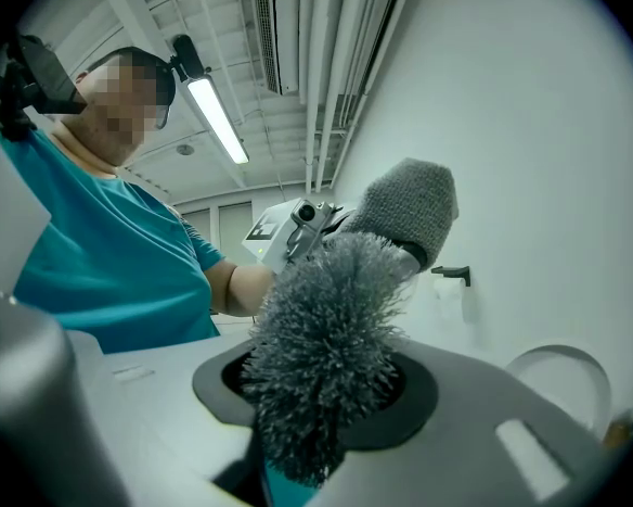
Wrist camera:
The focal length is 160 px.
The surface at <455, 167> appears at a camera distance of 53 cm.
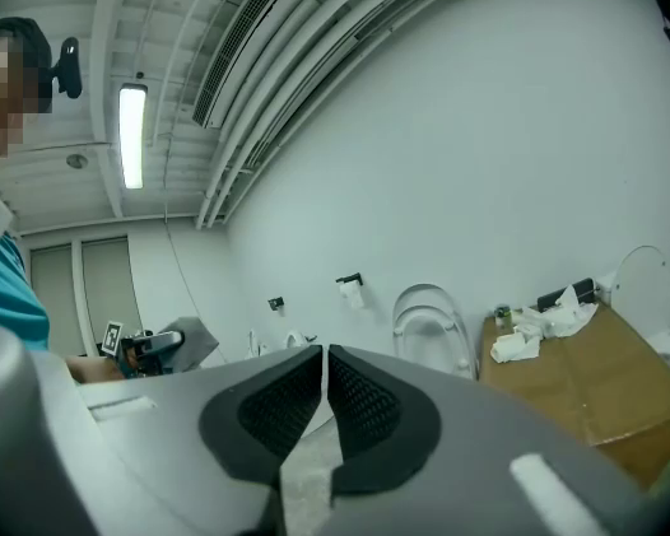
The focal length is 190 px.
The surface at <419, 185> appears at a camera distance of 100 cm.
